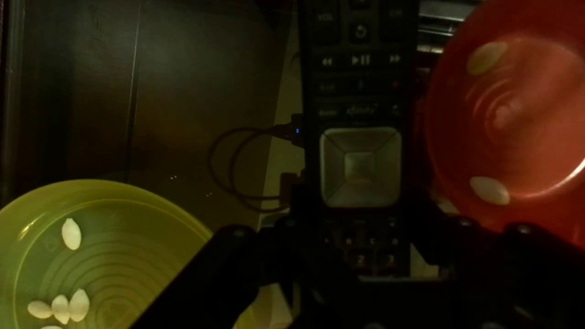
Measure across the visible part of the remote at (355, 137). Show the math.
Actual span ~ 4.4 cm
Opposite edges: (303, 137), (409, 137)
Span in the image = 409 - 303 = 106 px
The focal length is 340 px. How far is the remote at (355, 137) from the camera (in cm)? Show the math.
Depth = focal length * actual span / span in the image = 340 * 4.4 / 106 = 14.1 cm
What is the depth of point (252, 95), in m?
0.278
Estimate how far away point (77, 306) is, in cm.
20.8
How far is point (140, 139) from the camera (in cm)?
29.5
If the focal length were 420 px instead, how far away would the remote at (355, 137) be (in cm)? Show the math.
Depth = focal length * actual span / span in the image = 420 * 4.4 / 106 = 17.4 cm
